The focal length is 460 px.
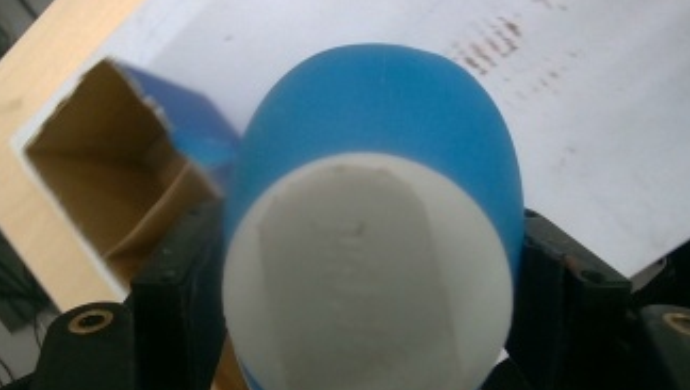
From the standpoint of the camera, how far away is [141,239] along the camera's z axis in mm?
318

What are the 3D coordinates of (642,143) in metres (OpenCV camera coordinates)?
(0.256, -0.044, 0.419)

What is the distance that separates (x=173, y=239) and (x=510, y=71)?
0.404 meters

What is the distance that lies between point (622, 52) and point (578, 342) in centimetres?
42.0

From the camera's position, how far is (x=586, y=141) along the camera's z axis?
0.423 metres

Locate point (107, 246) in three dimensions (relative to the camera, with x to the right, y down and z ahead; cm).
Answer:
(-17.2, 3.7, 31.9)

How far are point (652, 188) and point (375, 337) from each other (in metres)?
0.441

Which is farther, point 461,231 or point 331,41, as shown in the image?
point 331,41

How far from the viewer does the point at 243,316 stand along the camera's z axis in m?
0.067

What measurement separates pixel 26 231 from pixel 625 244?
620 millimetres

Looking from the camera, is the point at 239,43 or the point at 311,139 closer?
the point at 311,139

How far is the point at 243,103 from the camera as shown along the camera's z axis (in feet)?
1.501

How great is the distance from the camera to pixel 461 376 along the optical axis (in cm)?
6.7

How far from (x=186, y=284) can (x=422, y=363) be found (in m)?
0.038

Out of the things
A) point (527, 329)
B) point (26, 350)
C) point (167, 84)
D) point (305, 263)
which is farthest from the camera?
point (26, 350)

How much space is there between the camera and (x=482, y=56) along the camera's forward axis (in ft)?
1.404

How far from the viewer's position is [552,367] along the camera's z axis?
3.13 inches

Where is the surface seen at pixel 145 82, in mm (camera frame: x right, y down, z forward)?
(-147, -83, 330)

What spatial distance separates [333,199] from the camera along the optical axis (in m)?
0.065

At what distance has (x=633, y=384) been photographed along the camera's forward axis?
0.232 ft

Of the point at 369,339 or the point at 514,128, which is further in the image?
the point at 514,128

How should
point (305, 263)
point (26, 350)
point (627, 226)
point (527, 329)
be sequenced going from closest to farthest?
point (305, 263), point (527, 329), point (627, 226), point (26, 350)

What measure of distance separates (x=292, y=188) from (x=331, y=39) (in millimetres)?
406
